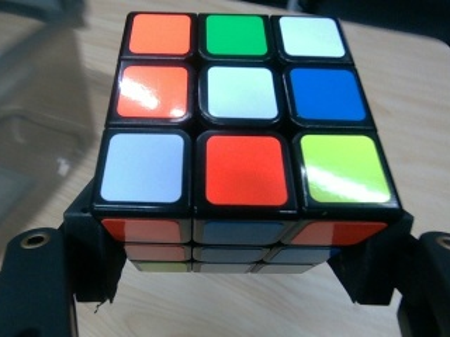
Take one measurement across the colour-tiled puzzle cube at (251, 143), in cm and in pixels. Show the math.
Actual size ≈ 6.1 cm
Edges: (101, 140), (380, 146)
Apparent size = √((380 − 101)² + (146 − 140)²) = 279 px
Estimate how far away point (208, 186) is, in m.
0.062
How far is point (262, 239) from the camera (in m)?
0.071
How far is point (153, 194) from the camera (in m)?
0.061
